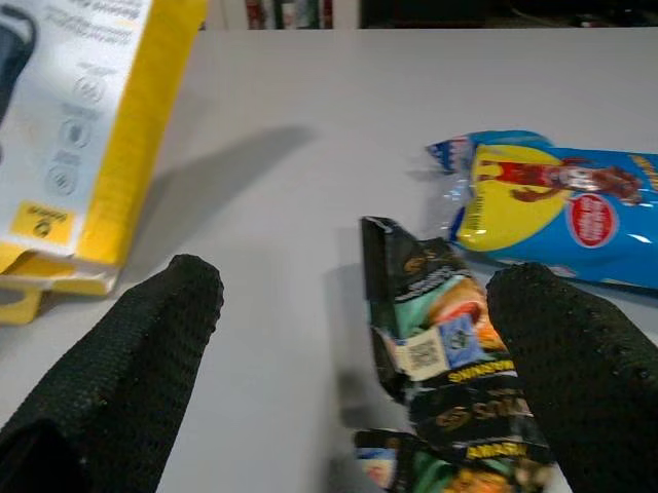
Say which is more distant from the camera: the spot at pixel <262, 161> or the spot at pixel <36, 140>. It would be the spot at pixel <262, 161>.
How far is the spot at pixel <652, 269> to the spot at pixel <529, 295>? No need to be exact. Looks like 128 mm.
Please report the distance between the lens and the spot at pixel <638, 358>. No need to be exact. About 62 mm.
